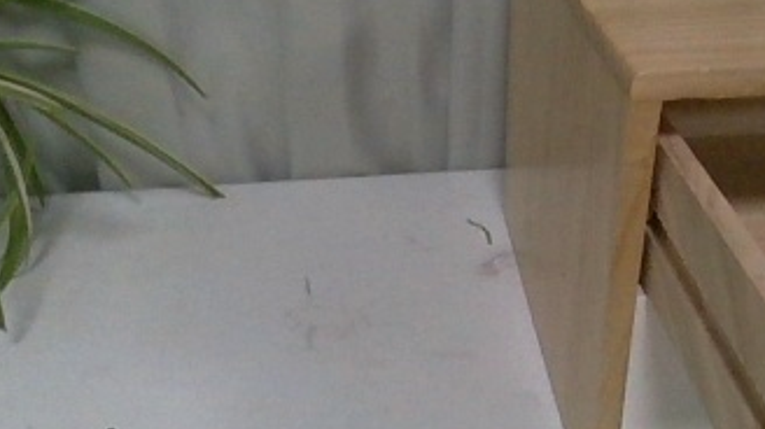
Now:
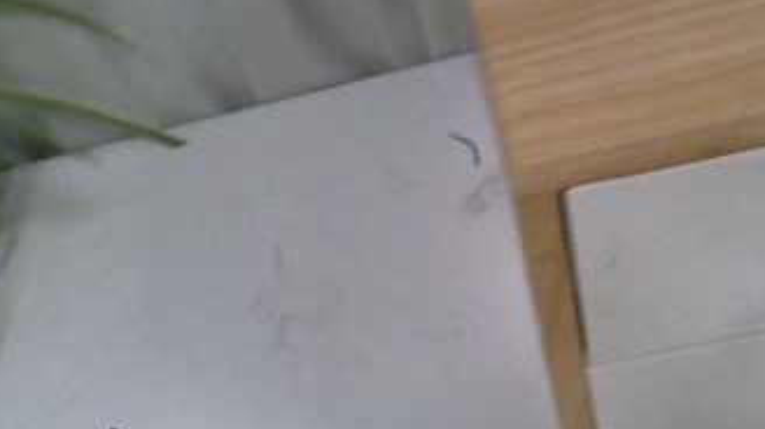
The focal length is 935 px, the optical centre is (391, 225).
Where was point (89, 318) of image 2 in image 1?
[123, 309]
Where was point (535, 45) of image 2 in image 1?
[641, 25]
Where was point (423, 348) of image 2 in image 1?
[439, 363]
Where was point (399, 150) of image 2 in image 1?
[420, 225]
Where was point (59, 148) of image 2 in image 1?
[100, 185]
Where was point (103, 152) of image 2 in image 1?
[143, 194]
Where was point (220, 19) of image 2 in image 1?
[284, 92]
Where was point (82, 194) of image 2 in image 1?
[121, 220]
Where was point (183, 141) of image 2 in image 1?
[221, 194]
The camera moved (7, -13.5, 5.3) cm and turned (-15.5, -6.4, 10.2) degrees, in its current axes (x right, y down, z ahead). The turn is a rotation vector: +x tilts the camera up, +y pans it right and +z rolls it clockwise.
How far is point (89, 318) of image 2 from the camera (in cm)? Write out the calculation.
Match in image 1: (123, 309)
Lens distortion: small
Without the rotation = (123, 309) rotated by (15.5, 6.4, -10.2) degrees = (228, 93)
Parallax in y = 93 - 318 = -225 px
Pixels from centre = 93 - 225 = -132 px
Depth = (focal length × move down - pixels from centre × move ahead) / parallax = (935 × (-13.5) - (-132) × 5.3) / (-225) = (-12622.5 - (-699.6)) / (-225) = -11922.9 / (-225) = 53.0 cm
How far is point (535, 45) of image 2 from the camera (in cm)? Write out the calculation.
Match in image 1: (641, 25)
Lens distortion: small
Without the rotation = (641, 25) rotated by (15.5, 6.4, -10.2) degrees = (722, -336)
Parallax in y = -336 - 45 = -381 px
Pixels from centre = -336 - 225 = -561 px
Depth = (focal length × move down - pixels from centre × move ahead) / parallax = (935 × (-13.5) - (-561) × 5.3) / (-381) = (-12622.5 - (-2973.3)) / (-381) = -9649.2 / (-381) = 25.3 cm
